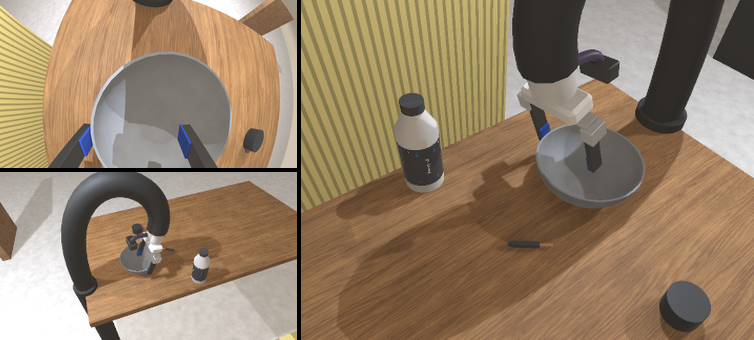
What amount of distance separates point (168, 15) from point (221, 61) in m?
0.124

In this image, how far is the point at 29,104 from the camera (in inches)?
12.90

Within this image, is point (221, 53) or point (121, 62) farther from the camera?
point (221, 53)

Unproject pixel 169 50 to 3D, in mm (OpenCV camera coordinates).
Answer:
(31, -50, 168)

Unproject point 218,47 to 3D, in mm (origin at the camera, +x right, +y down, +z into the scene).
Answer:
(129, -68, 184)

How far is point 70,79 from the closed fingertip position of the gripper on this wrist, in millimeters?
119

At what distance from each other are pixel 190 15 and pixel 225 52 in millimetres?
96

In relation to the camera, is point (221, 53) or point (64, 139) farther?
point (221, 53)

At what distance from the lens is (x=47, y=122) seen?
0.130m

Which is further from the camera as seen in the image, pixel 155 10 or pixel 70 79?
pixel 155 10

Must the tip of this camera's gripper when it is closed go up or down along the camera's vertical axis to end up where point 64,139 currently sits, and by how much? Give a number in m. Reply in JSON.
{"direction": "down", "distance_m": 0.034}

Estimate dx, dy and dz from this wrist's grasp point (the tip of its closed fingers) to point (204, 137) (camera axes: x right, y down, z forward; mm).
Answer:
(91, 24, 29)

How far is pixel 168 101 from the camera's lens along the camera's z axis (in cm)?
15.5

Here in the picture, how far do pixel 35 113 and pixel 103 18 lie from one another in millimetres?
561

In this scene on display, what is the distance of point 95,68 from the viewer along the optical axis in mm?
150

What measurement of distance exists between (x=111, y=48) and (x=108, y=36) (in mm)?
21

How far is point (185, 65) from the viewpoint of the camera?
5.10 inches

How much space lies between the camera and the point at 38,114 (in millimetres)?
386

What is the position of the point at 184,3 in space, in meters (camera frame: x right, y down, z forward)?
(0.069, -0.158, 0.186)

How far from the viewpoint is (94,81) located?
0.148m

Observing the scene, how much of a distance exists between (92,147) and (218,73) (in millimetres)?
228

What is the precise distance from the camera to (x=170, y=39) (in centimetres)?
17.1

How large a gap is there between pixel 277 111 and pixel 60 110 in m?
0.549

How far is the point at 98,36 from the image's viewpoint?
0.511 feet

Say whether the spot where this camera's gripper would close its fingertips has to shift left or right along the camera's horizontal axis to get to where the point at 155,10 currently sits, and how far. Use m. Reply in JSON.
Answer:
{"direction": "right", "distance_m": 0.025}
